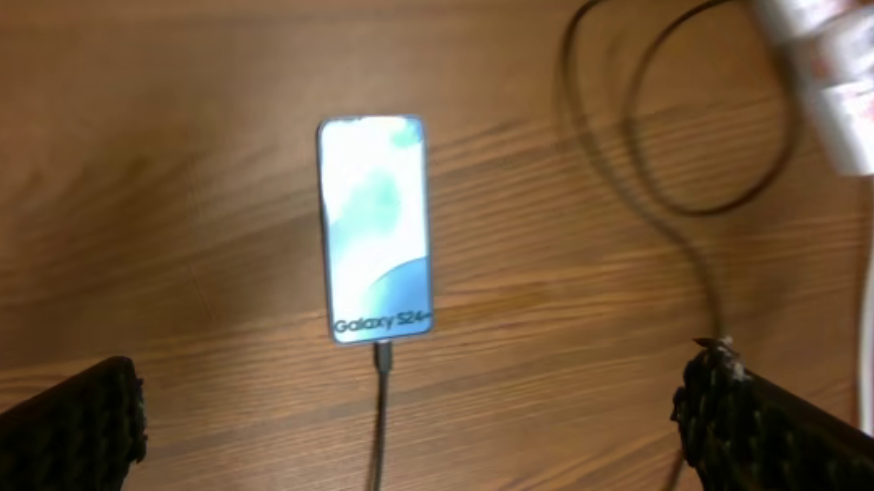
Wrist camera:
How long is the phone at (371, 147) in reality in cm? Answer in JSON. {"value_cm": 16.0}
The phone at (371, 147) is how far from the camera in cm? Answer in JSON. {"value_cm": 37.4}
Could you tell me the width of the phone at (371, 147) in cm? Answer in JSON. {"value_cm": 7.5}
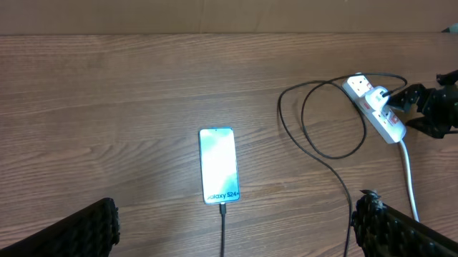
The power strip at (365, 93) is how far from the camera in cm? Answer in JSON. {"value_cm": 58.6}
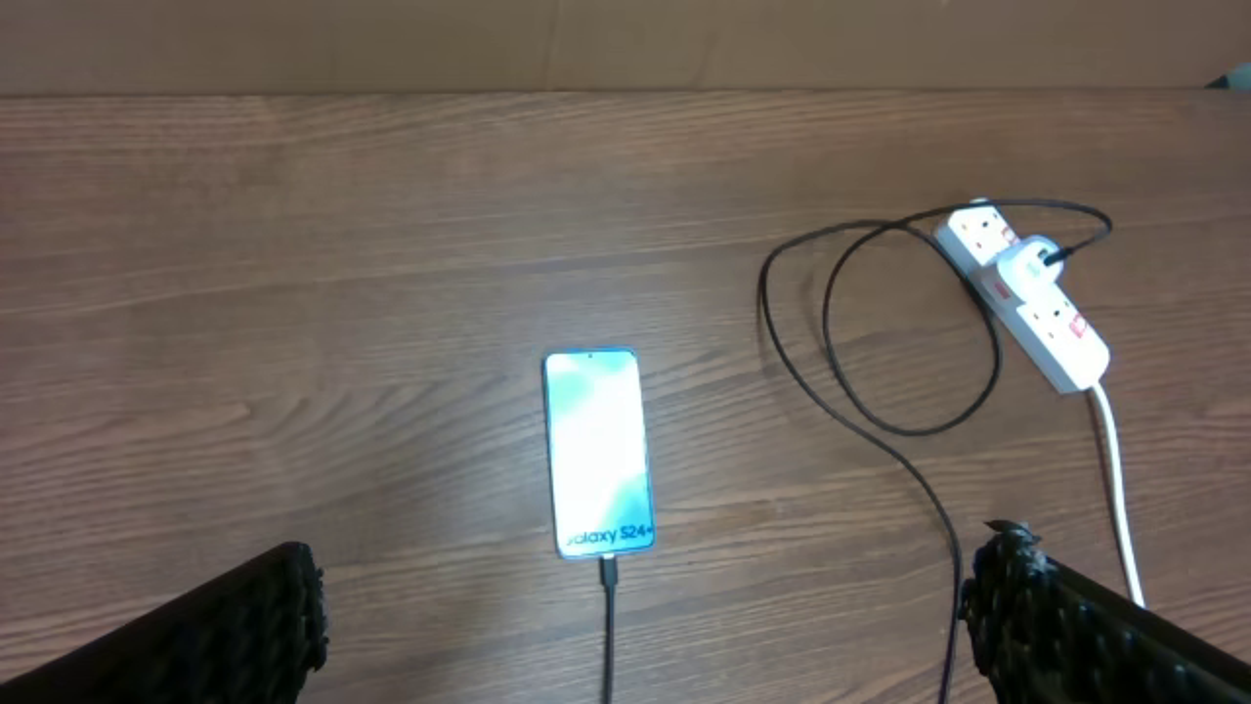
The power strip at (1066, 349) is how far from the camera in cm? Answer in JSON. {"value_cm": 59.7}
